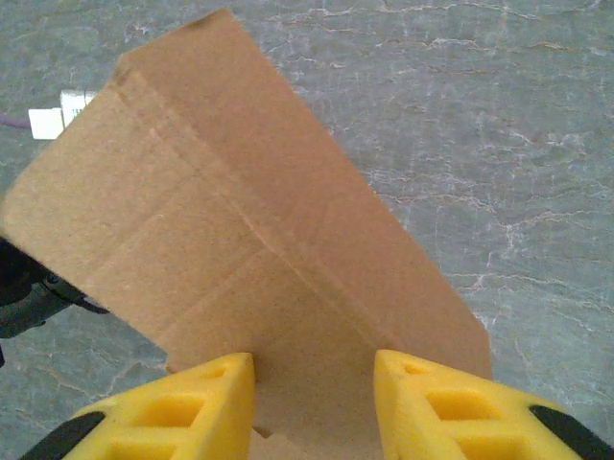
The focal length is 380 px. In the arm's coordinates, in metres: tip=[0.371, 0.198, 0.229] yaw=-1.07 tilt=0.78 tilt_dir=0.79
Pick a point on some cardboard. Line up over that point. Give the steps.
Cardboard: at (197, 201)
Spot straight below the gripper: (312, 367)
Offset right in the image ≈ -0.015 m
Offset up in the image ≈ 0.035 m
Image right, in the arm's axes = (cos(yaw), sin(yaw)) = (cos(-1.07), sin(-1.07)) = (0.480, -0.877)
Image up, in the arm's axes = (-sin(yaw), cos(yaw)) = (0.877, 0.480)
Move = offset right × image right + offset up × image up = -0.015 × (0.480, -0.877) + 0.035 × (0.877, 0.480) = (0.023, 0.030) m
New position = tip + move = (0.371, 0.198) + (0.023, 0.030) = (0.394, 0.228) m
Distance to move = √(0.023² + 0.030²) = 0.038 m
Lined up before the move (within 0.02 m)? 0.038 ≥ 0.02, so no
